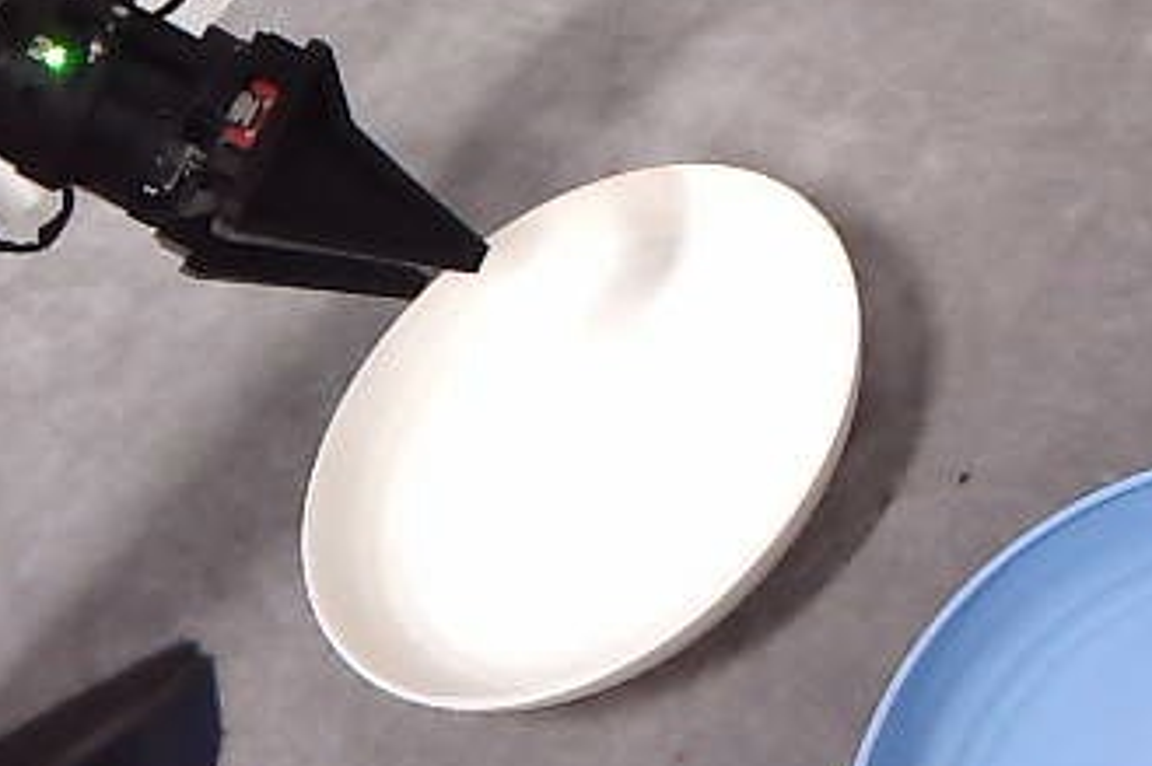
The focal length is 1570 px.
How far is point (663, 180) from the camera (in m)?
0.544
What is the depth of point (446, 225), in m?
0.504
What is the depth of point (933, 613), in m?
0.420
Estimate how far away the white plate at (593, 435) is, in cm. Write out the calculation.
Actual size ~ 19.4 cm
Edge pixels: (358, 668), (816, 210)
Size in pixels = sqrt((816 - 358)**2 + (668 - 210)**2) = 648 px
Depth = focal length * actual size / size in pixels = 1570 * 19.4 / 648 = 47.0 cm
